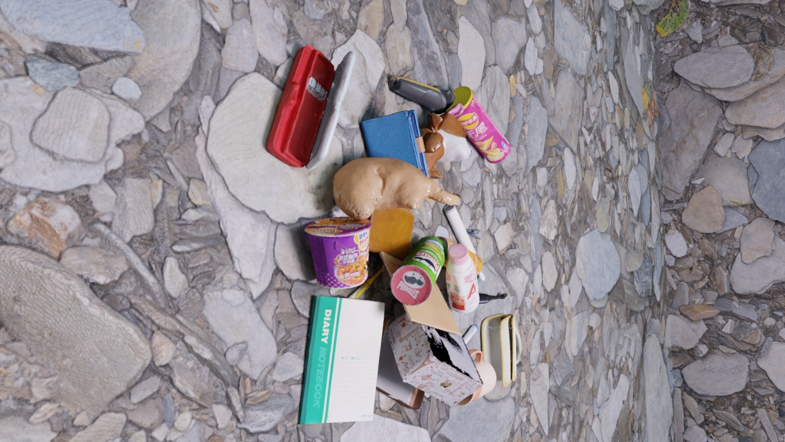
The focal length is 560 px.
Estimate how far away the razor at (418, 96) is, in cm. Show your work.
Opposite edges: (387, 84), (453, 103)
Real span parallel to the image plane ≈ 14.1 cm
Span in pixels = √((453 - 387)² + (103 - 84)²) = 69 px
Depth = focal length × real span / span in pixels = 560 × 14.1 / 69 = 114.4 cm
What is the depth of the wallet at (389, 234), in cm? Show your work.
Opposite edges: (399, 208), (399, 258)
Real span parallel to the image plane ≈ 9.6 cm
Span in pixels = 258 - 208 = 50 px
Depth = focal length × real span / span in pixels = 560 × 9.6 / 50 = 107.5 cm
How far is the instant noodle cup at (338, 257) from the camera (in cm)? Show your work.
Opposite edges: (338, 217), (338, 289)
Real span parallel to the image plane ≈ 11.8 cm
Span in pixels = 289 - 217 = 72 px
Depth = focal length × real span / span in pixels = 560 × 11.8 / 72 = 91.8 cm
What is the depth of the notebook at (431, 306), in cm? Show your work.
Opposite edges: (380, 252), (461, 334)
Real span parallel to the image plane ≈ 22.2 cm
Span in pixels = √((461 - 380)² + (334 - 252)²) = 115 px
Depth = focal length × real span / span in pixels = 560 × 22.2 / 115 = 108.1 cm
